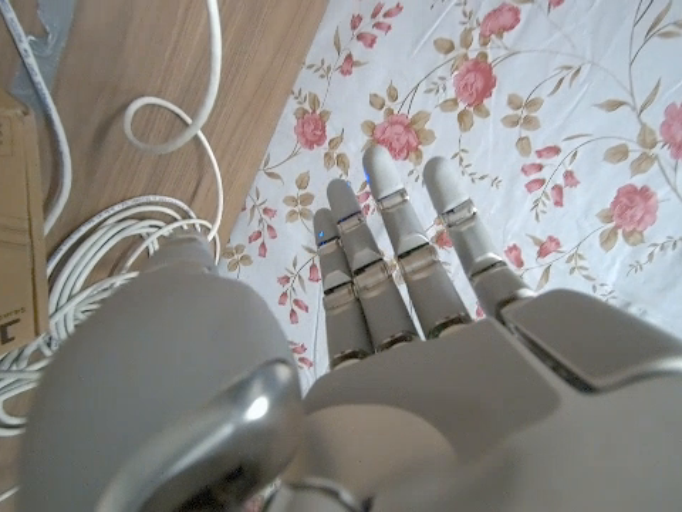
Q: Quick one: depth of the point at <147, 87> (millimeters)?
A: 276 mm.
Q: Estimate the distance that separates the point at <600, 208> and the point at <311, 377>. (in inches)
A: 16.6 in.
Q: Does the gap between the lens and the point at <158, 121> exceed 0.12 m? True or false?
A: True.
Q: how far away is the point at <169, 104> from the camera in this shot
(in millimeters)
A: 300 mm.
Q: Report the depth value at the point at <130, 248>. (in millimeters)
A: 334 mm.
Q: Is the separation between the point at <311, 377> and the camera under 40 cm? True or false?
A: False.
